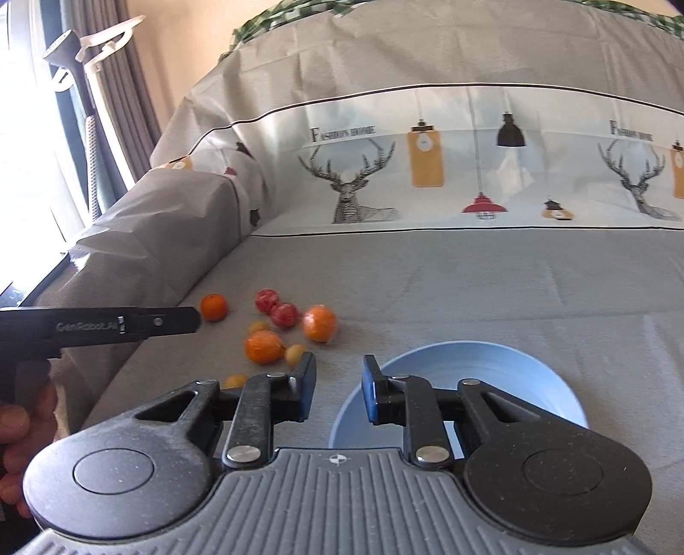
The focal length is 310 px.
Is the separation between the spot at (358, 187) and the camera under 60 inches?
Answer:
yes
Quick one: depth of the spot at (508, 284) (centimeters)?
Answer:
It's roughly 36.1 centimeters from the lens.
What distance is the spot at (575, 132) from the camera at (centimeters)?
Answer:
43.5 centimeters.
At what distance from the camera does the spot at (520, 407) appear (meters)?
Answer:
Around 0.073 meters.
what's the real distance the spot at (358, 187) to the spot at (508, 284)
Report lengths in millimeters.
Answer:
It comes to 358 millimeters.
